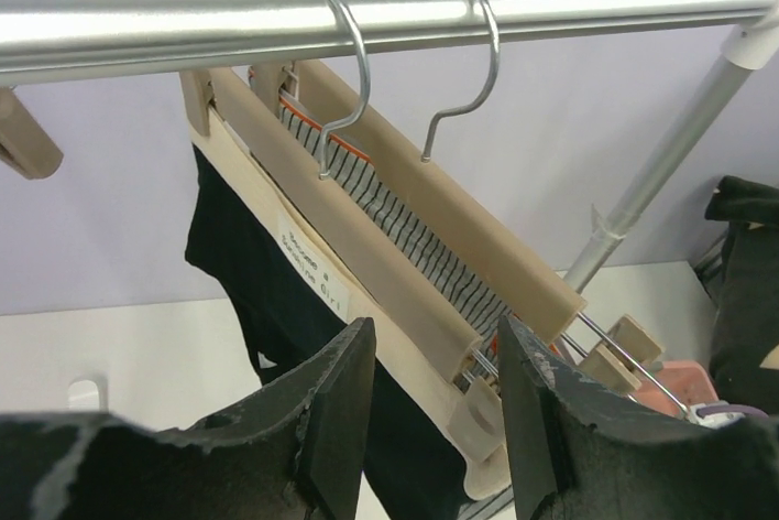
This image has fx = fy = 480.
Is the white rack pole at pixel (41,41) to your left, gripper-wise?
yep
What is the depth value of the white rack pole at pixel (41,41)?
The camera is 11.3 cm from the white rack pole at pixel (41,41).
